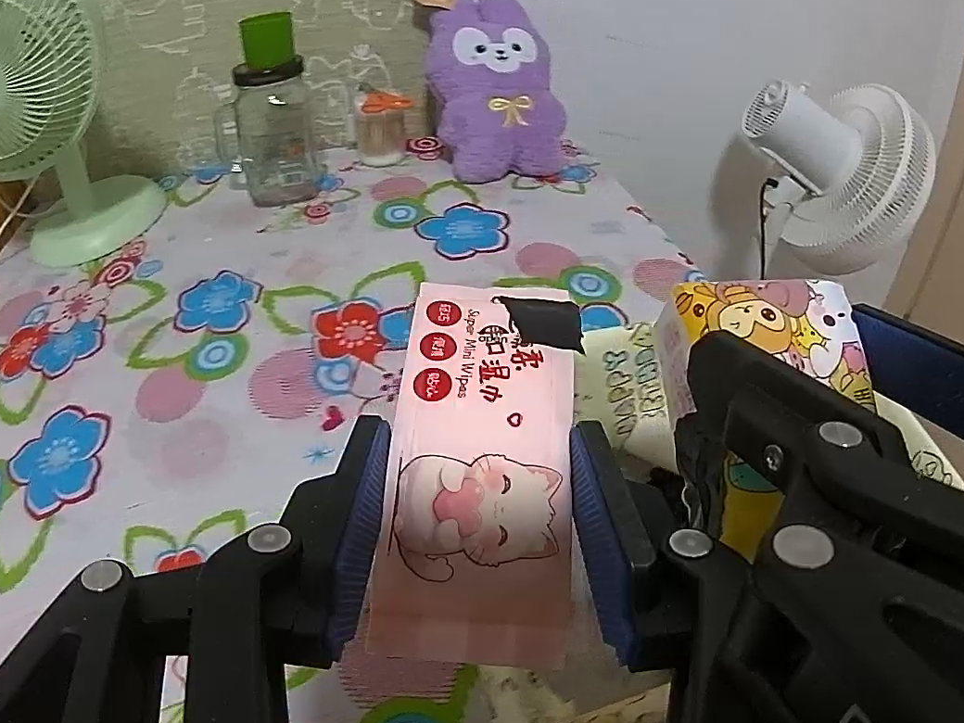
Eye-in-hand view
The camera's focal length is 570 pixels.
<question>Slicing the image top to bottom at a point between the green desk fan and the purple plush rabbit, would the green desk fan be in the right or left half?</question>
<answer>Left</answer>
<question>From the camera's view, which side of the green desk fan should I push, right or left, to slide it away from the purple plush rabbit?</question>
<answer>Right</answer>
<question>Cropping away the lower part of the picture bit by bit, which of the pink tissue pack or the green desk fan is the last to remain?</question>
<answer>The green desk fan</answer>
<question>When painting this scene from back to front, would the purple plush rabbit be painted before the green desk fan?</question>
<answer>Yes</answer>
<question>If pixel rows were numbered from the bottom of the photo upward, which of the pink tissue pack or the purple plush rabbit would sit on a higher-numbered row?</question>
<answer>The purple plush rabbit</answer>
